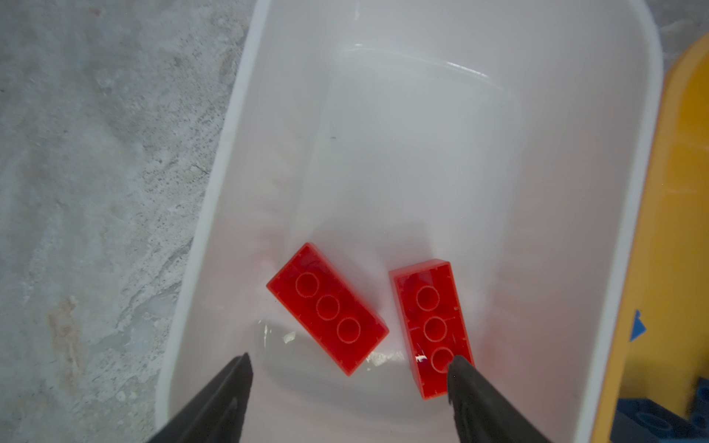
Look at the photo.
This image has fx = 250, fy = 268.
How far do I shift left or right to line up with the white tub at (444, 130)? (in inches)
2.5 in right.
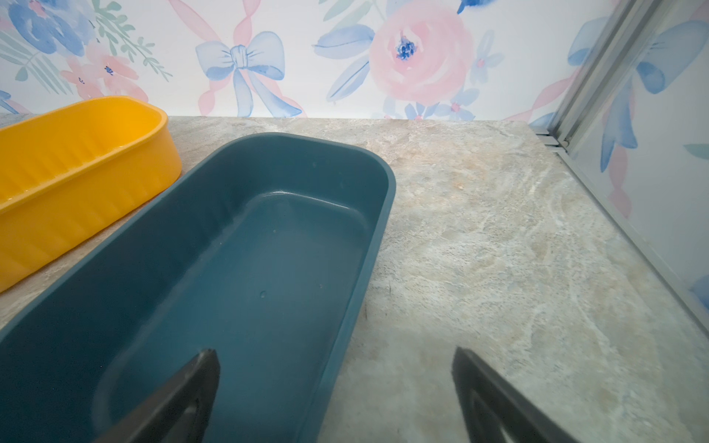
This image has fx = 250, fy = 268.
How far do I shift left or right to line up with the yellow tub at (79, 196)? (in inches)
9.0 in left.
